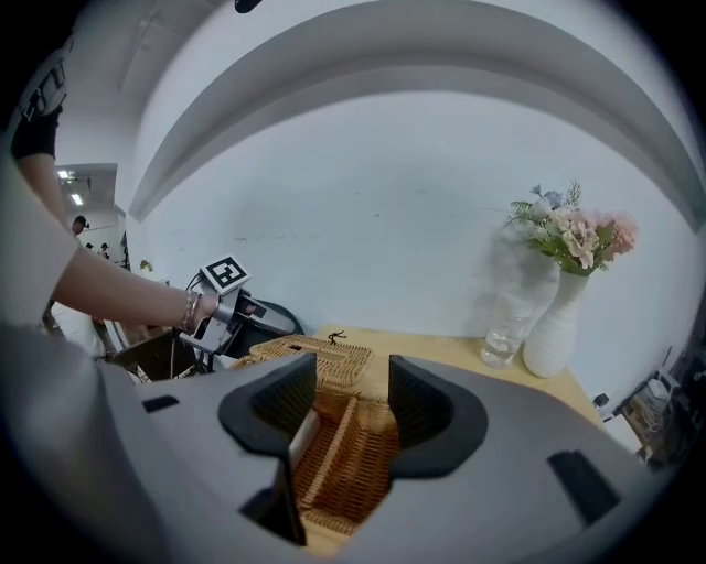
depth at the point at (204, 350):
17.9 cm
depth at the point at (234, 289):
22.7 cm
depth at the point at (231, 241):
50.9 cm
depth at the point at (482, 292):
31.1 cm
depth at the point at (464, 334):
34.2 cm
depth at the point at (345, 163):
33.5 cm
